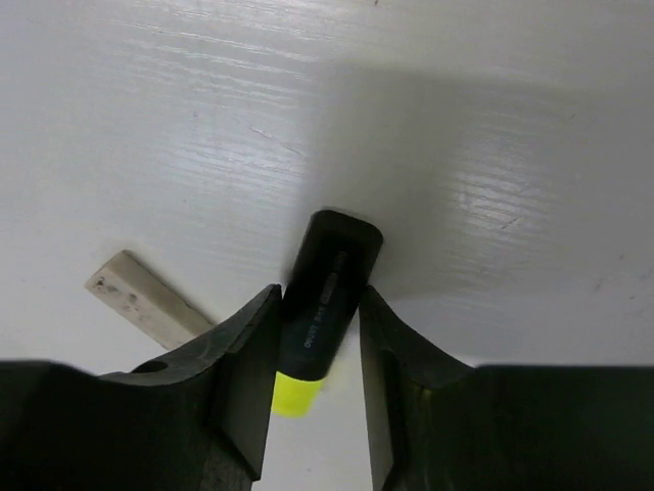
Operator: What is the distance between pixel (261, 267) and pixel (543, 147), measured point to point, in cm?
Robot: roughly 10.1cm
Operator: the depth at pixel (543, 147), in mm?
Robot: Roughly 106mm.
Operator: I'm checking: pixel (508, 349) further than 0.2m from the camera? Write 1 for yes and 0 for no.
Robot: 0
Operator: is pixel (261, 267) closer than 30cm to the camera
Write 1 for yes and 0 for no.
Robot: 1
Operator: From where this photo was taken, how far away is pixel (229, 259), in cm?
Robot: Around 15.1cm.
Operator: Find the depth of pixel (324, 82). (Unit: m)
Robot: Estimated at 0.106m.
